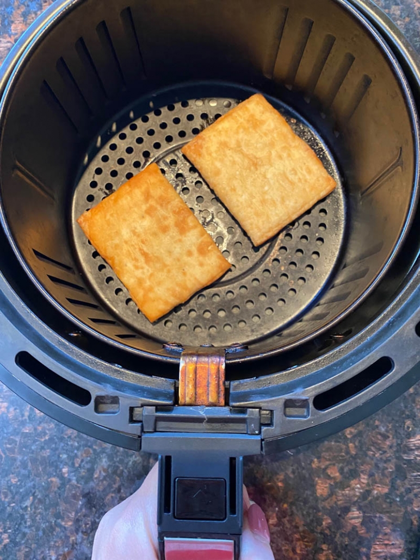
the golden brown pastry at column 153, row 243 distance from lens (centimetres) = 38.7
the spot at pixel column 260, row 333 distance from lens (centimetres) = 38.7
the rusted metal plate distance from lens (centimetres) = 28.4
